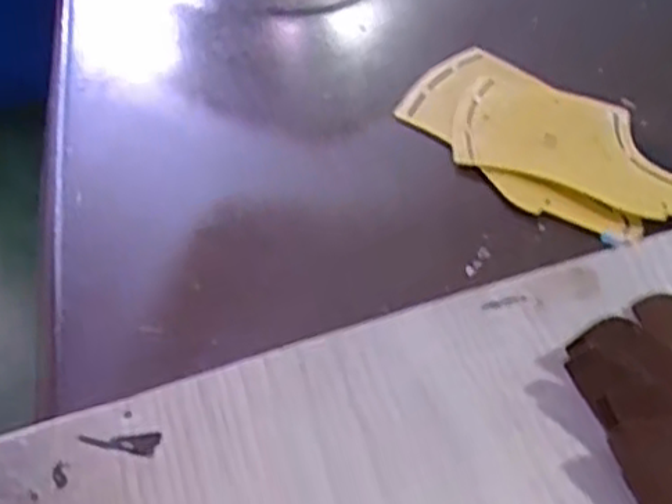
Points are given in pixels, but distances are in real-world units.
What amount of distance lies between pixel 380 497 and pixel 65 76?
0.29 m

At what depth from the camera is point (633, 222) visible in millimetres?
356

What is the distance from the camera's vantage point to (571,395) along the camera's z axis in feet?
0.96

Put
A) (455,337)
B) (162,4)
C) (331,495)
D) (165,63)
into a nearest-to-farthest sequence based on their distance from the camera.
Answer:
(331,495), (455,337), (162,4), (165,63)

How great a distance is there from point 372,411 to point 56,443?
0.337 ft

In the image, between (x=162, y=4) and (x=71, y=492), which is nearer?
(x=71, y=492)

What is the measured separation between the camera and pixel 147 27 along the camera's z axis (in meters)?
0.83

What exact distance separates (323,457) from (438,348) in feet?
0.18

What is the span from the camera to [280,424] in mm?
289

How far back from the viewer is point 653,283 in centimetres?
32.6

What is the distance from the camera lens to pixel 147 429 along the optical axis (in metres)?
0.29

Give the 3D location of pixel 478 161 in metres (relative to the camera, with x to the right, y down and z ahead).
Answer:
(0.063, -0.040, 0.388)

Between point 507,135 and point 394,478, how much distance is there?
19.3cm

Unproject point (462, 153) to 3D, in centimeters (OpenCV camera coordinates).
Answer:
(5.7, -4.4, 39.4)

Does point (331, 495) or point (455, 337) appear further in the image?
point (455, 337)

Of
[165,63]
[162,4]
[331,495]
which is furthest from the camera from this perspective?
[165,63]

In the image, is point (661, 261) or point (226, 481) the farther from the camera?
point (661, 261)

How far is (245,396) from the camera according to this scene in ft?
0.96

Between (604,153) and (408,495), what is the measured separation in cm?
19.2

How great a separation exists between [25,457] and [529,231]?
0.21 metres

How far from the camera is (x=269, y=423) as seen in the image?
0.29 m

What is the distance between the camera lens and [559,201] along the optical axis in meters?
0.37

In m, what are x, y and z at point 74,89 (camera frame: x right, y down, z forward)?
(-0.137, -0.085, 0.467)
